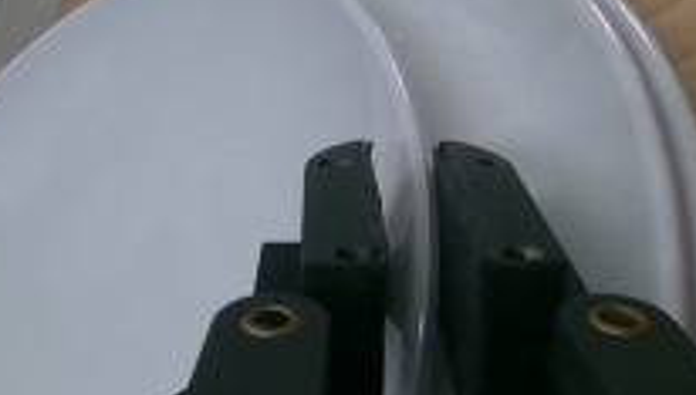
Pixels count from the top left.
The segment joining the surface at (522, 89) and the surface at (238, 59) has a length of 0.08 m.
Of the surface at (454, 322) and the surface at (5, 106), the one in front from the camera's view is the surface at (454, 322).
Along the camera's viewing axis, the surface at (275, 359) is 0.06 m out.
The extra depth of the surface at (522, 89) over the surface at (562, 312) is 0.05 m.
